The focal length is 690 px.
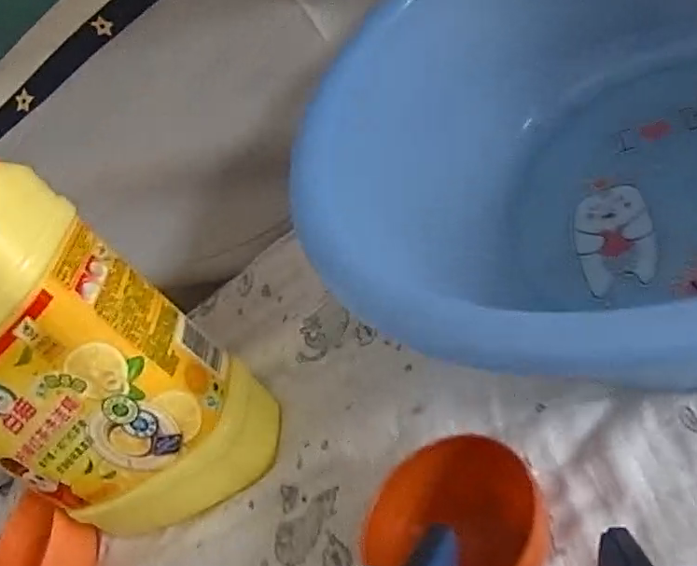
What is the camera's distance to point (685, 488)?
19.5cm

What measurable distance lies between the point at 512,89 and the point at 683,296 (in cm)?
14.6

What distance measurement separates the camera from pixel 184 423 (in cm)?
31.2

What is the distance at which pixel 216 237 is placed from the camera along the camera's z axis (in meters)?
0.42

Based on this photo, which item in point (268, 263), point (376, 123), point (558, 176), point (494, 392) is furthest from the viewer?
point (268, 263)

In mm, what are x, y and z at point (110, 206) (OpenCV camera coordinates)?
(-157, -52, 433)

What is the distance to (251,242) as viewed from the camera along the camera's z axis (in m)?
0.41

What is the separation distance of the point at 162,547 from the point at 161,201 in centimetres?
20.2

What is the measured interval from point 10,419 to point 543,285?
0.841 feet

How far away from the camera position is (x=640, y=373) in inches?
5.60

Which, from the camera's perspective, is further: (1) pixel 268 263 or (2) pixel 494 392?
(1) pixel 268 263

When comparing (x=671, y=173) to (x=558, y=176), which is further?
(x=558, y=176)

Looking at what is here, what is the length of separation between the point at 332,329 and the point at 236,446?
77 mm

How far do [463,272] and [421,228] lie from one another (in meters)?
0.03

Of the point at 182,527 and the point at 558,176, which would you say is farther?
the point at 182,527

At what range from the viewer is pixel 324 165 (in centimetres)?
26.1

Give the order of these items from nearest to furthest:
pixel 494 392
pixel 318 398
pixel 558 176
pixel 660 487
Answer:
pixel 660 487
pixel 494 392
pixel 558 176
pixel 318 398

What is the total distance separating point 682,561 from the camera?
0.18 m

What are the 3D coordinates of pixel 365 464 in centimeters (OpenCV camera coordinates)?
(0.6, 7.7, 29.0)

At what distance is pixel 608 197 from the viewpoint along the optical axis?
291 mm

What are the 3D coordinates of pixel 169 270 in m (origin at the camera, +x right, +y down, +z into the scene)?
(-0.116, -0.010, 0.435)

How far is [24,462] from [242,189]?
195mm

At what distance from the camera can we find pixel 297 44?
37.2 cm
